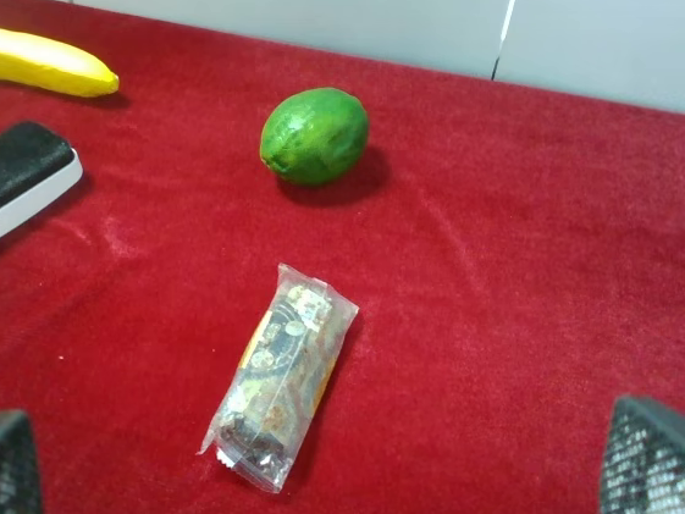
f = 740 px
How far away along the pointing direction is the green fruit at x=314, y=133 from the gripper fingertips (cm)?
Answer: 40.8
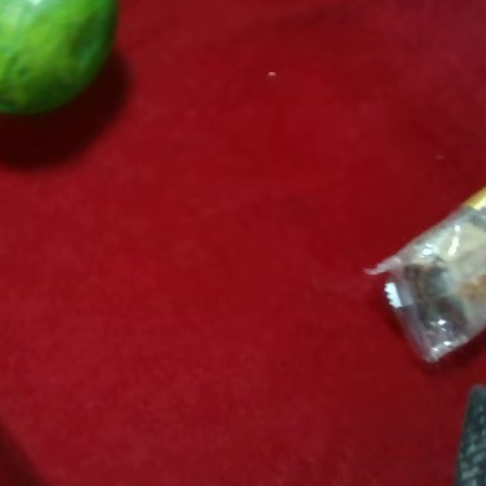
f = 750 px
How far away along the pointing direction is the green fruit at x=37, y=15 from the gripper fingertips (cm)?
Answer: 23.4
